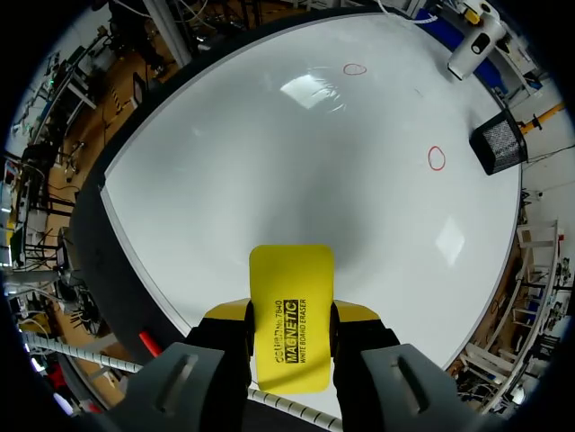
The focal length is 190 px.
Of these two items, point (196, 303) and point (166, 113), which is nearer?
point (196, 303)

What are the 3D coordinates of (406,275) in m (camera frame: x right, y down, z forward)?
(0.120, 0.058, 0.167)

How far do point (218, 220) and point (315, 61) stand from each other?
24.5cm

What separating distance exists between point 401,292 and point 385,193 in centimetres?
10.5

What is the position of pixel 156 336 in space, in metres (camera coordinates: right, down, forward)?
(-0.167, 0.143, 0.156)

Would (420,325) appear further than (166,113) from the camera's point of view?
No

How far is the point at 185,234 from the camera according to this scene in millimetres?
167

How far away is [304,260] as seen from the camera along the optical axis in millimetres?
100

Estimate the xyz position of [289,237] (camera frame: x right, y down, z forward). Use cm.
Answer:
(-0.2, 1.5, 16.9)

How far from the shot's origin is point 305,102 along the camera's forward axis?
18.5 centimetres

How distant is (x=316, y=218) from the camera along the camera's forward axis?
0.562ft

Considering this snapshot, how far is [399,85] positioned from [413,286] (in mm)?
275

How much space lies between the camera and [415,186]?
0.581ft

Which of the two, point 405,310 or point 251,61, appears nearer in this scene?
point 405,310

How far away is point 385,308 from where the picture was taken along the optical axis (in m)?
0.16

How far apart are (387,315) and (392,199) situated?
122mm

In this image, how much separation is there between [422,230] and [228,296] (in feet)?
0.70

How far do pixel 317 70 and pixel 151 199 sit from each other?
26.0 cm

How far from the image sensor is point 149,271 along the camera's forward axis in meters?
0.16

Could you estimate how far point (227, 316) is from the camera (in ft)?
0.25

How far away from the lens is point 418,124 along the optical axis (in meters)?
0.19
